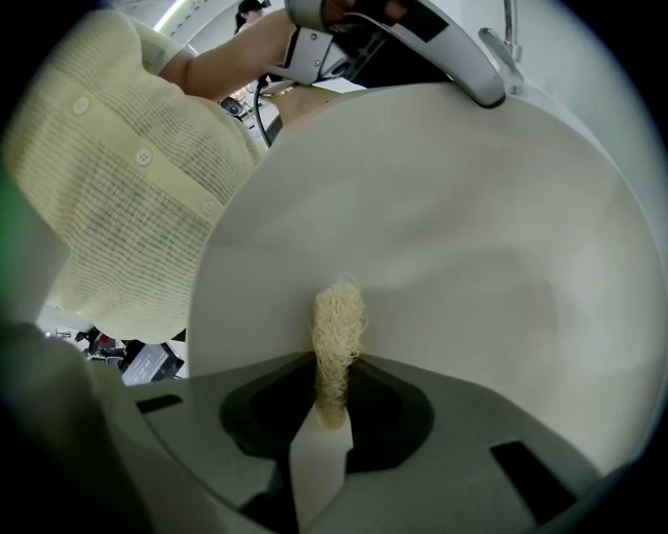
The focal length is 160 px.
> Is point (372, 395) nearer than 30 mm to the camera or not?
no
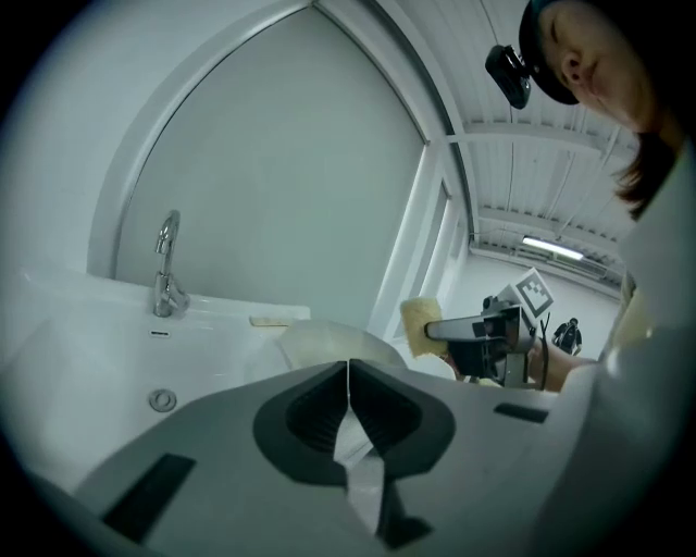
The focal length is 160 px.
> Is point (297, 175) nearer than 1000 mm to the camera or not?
yes
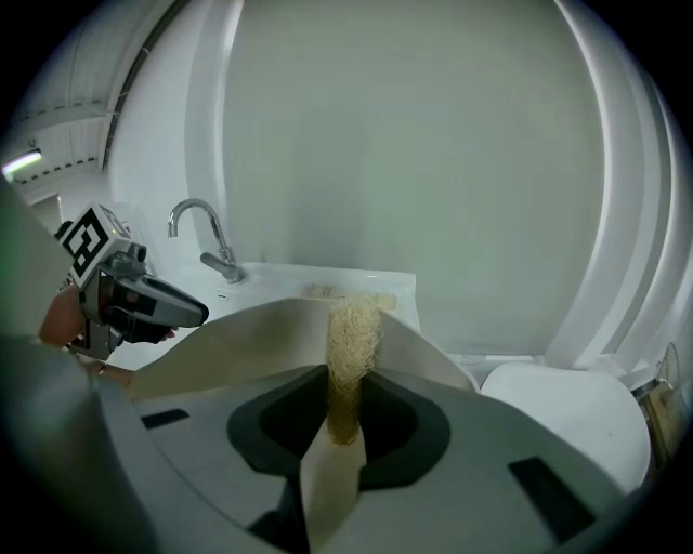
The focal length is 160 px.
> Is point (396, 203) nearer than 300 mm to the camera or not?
no
